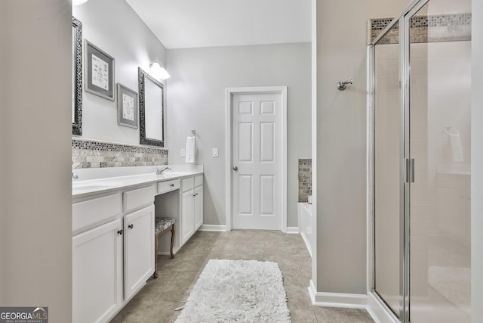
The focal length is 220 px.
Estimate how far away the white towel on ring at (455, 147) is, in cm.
109.3
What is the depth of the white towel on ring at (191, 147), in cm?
314.3
